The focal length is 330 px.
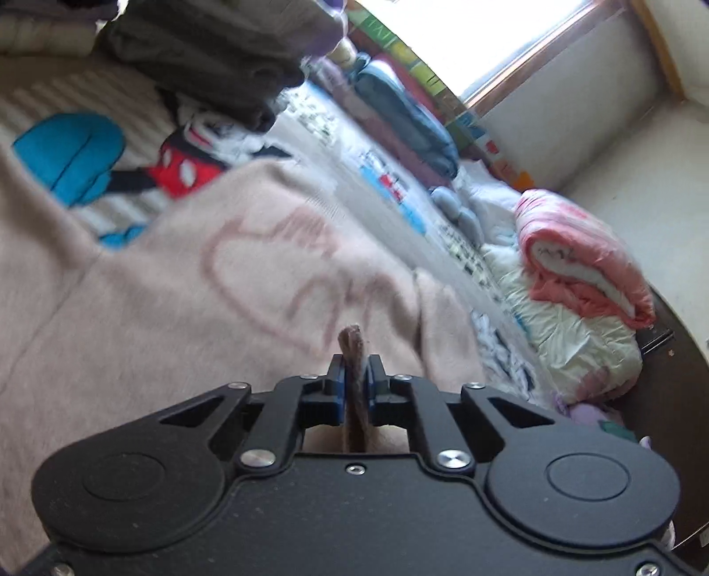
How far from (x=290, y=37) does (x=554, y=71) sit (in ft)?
5.879

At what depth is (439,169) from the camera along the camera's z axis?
1.191m

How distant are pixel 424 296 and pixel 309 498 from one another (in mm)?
302

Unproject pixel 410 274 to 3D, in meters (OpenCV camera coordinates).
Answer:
(0.064, -0.012, 0.392)

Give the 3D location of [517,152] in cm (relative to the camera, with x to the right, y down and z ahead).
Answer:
(91.3, -74.8, 160.4)

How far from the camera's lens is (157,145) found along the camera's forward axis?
0.664 ft

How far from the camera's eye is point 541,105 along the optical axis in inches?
56.01

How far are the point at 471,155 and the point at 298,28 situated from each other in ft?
5.097

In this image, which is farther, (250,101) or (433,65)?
(433,65)

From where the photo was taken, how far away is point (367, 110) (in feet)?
3.395

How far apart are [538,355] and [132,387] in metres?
0.900

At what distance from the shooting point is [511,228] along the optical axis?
1228 mm

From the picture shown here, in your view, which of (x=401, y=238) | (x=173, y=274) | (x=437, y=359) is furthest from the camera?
(x=401, y=238)

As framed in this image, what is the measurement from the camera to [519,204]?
3.962ft

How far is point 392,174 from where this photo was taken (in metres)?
0.804

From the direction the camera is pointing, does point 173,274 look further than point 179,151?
No

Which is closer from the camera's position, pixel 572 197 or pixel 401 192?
pixel 401 192

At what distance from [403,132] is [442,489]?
4.023 ft

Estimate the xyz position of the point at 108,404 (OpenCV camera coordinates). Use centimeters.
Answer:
(-9.3, 4.5, 9.2)

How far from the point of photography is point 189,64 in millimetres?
265

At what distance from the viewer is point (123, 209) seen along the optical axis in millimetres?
148

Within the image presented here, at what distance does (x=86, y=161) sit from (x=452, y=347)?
34.3 cm

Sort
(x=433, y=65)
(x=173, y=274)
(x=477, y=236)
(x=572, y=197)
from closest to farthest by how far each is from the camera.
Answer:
(x=173, y=274) → (x=477, y=236) → (x=433, y=65) → (x=572, y=197)
